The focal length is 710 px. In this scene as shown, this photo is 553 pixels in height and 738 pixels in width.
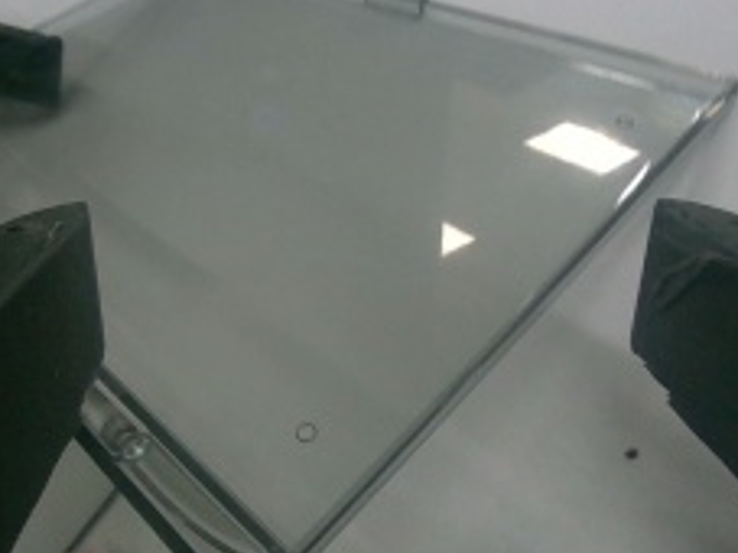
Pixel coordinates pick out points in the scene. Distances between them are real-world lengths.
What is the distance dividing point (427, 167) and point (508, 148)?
0.061ft

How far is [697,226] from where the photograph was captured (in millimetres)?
89

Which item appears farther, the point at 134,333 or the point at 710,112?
the point at 134,333

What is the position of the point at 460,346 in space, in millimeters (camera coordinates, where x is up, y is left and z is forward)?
(-13, -17, 139)

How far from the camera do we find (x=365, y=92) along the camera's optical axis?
7.15 inches

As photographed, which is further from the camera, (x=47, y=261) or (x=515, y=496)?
(x=515, y=496)

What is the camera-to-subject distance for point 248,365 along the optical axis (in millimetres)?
153

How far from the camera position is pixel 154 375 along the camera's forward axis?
0.525ft

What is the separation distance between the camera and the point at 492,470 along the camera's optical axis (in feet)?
0.41

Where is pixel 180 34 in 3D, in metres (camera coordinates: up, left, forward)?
(0.079, 0.061, 0.223)

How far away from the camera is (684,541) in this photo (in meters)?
0.11

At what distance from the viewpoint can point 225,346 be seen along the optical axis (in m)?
0.16

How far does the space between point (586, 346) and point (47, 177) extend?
165 mm

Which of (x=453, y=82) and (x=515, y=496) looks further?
(x=453, y=82)

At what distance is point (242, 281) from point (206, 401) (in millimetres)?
29

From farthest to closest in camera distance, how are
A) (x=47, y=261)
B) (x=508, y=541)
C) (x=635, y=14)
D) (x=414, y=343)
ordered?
(x=635, y=14), (x=414, y=343), (x=508, y=541), (x=47, y=261)

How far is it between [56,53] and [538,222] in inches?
6.37

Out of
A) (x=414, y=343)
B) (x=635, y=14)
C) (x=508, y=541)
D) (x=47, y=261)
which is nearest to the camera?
(x=47, y=261)

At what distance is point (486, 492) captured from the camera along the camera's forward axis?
12.5 cm

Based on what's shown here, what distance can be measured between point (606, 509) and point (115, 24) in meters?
0.22

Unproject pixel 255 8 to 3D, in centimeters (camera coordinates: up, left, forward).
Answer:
(8.4, 3.6, 21.6)

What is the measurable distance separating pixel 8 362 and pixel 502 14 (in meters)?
0.15

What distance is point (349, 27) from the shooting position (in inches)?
7.72
